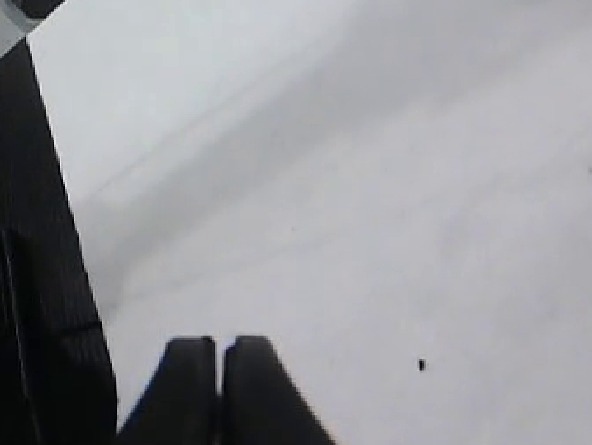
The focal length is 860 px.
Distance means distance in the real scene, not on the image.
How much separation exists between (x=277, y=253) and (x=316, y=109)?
71mm

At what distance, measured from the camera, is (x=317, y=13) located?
1.344 ft

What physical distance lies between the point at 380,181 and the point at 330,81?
0.067m

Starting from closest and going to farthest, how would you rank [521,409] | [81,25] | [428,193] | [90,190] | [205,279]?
1. [521,409]
2. [428,193]
3. [205,279]
4. [90,190]
5. [81,25]

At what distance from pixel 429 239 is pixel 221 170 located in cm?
12.0

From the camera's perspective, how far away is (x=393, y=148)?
340 millimetres

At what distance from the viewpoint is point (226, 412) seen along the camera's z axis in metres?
0.097

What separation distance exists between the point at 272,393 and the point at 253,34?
352 millimetres

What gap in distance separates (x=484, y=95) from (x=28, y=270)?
24.7cm

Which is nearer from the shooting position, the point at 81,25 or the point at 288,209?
the point at 288,209

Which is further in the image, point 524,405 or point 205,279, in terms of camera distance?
point 205,279

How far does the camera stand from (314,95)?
381 millimetres

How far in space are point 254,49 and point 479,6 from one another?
11.8 cm

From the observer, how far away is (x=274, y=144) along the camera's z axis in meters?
0.380

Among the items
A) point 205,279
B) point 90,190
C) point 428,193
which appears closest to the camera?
point 428,193

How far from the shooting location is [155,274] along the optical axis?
38.1 cm

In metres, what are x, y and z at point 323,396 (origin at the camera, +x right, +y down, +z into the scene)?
(0.009, 0.059, 0.300)

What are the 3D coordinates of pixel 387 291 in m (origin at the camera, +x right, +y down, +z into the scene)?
(0.032, 0.024, 0.307)

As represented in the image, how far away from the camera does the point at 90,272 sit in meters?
0.409

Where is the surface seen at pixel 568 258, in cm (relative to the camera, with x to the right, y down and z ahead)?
(8.4, 1.1, 27.6)

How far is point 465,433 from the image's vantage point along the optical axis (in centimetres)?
26.6

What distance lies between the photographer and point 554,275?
276 mm

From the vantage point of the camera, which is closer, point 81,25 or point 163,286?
point 163,286
